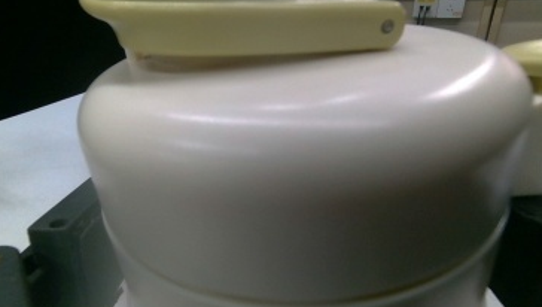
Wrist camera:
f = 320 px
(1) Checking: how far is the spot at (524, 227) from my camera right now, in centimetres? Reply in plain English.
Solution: 6.6 cm, roughly.
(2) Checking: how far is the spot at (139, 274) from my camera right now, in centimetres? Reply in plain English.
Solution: 5.8 cm, roughly.
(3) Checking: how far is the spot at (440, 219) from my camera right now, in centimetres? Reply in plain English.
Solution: 4.8 cm, roughly.
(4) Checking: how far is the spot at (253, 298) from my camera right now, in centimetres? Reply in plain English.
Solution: 5.0 cm, roughly.
